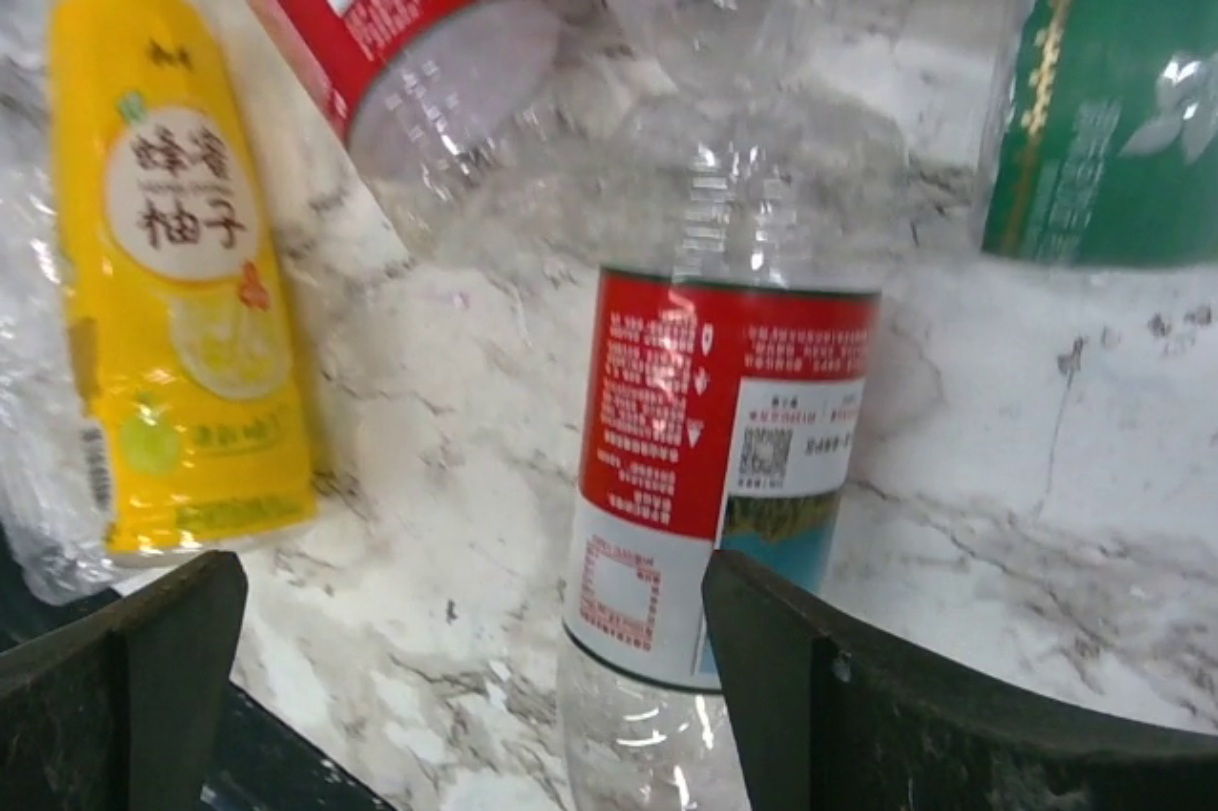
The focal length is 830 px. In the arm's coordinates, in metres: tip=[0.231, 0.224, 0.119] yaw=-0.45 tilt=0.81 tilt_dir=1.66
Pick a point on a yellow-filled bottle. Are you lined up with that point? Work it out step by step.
Yellow-filled bottle: at (176, 300)
Spot straight below the gripper: (579, 500)
Offset right in the image ≈ -0.127 m
Offset up in the image ≈ 0.046 m
Image right, in the arm's axes = (cos(yaw), sin(yaw)) = (cos(-0.45), sin(-0.45)) = (0.900, -0.435)
Image up, in the arm's axes = (-sin(yaw), cos(yaw)) = (0.435, 0.900)
Move = offset right * image right + offset up * image up = -0.127 * (0.900, -0.435) + 0.046 * (0.435, 0.900) = (-0.094, 0.097) m
Target = tip + move = (0.231, 0.224) + (-0.094, 0.097) = (0.137, 0.321) m
Length of the move = sqrt((-0.094)^2 + 0.097^2) = 0.135 m
Lined up (within 0.02 m)? 0.135 >= 0.02, so no
